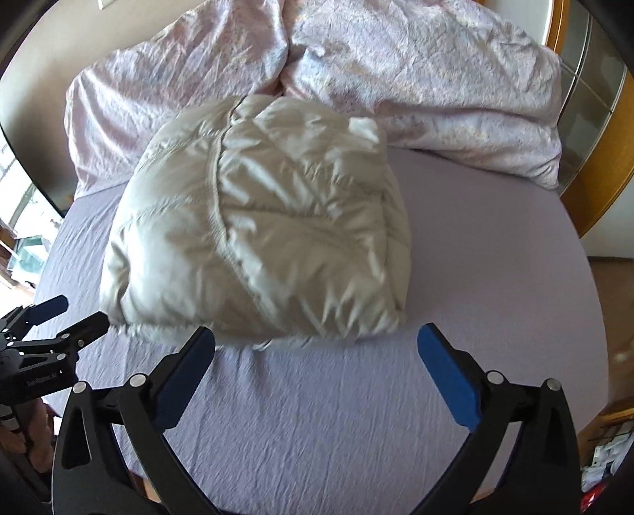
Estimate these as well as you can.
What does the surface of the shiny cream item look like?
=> It is puffy and quilted, with stitched seams and wrinkles.
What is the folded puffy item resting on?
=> It is resting on a bed covered with a plain lavender-grey sheet.
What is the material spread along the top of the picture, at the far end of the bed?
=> It is crumpled pale pink patterned fabric that looks like bedding.
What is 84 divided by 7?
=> 12
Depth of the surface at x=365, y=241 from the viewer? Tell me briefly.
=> The camera is 172 mm from the surface at x=365, y=241.
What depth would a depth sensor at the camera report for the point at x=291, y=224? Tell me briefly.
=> I'd say 161 mm.
